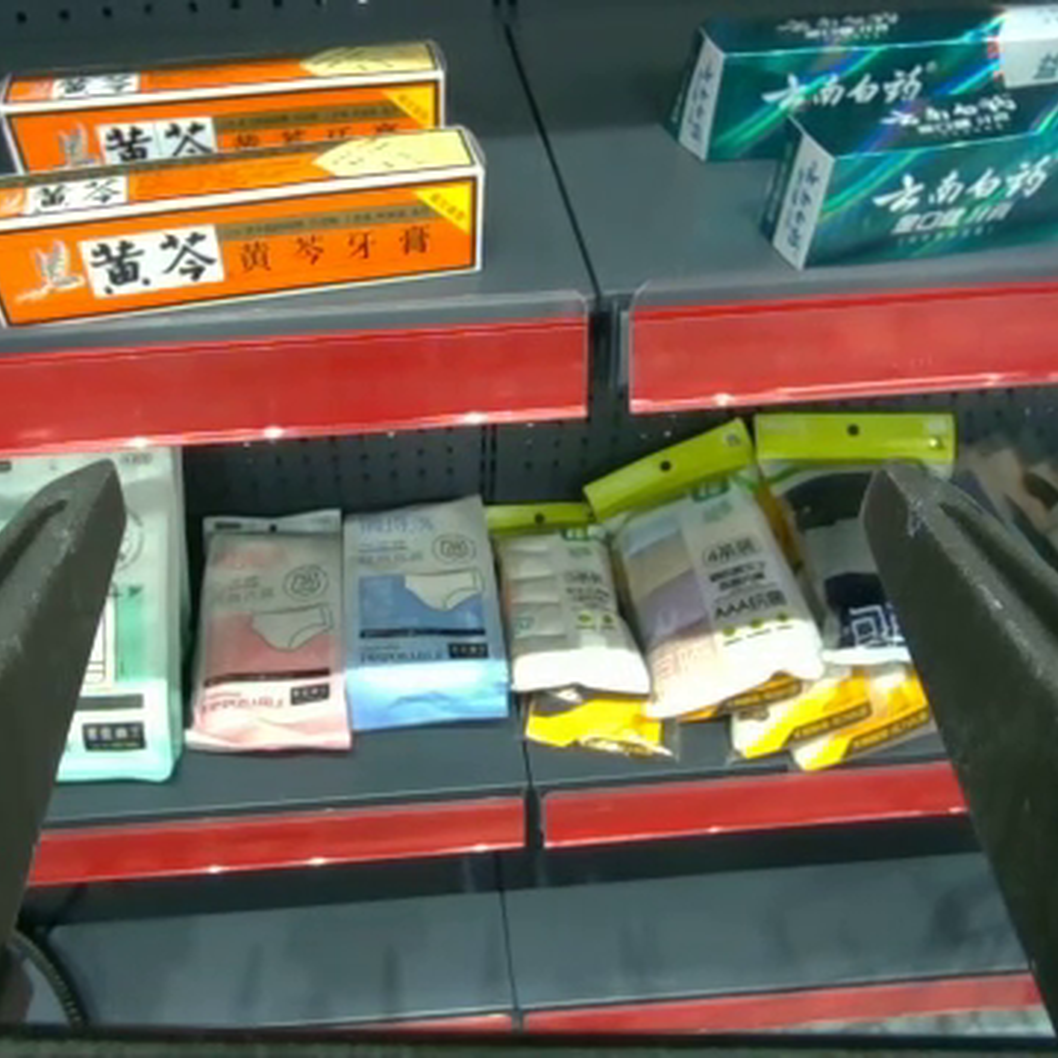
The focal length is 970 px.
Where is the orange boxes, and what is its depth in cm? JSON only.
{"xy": [227, 230], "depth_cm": 35.0}
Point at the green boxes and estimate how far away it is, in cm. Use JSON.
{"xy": [947, 116], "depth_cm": 36.3}
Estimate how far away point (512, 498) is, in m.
0.83
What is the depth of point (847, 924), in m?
0.99
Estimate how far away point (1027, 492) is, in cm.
80.1
